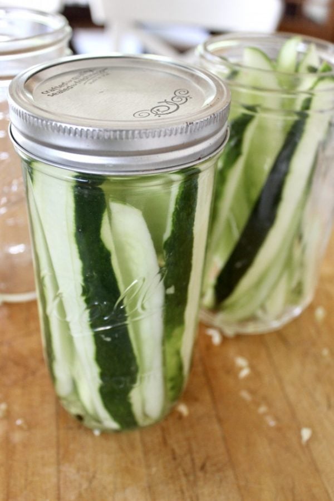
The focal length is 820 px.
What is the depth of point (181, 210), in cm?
36.1
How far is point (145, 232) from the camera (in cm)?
35.7
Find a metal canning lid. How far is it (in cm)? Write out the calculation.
Location: (117, 113)
Endpoints: (10, 111), (226, 114)
Size in pixels = sqrt((226 - 10)**2 + (114 - 111)**2) = 216 px
Actual size ~ 9.1 cm
Depth = focal length * actual size / size in pixels = 820 * 9.1 / 216 = 34.5 cm
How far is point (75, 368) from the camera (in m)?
0.410
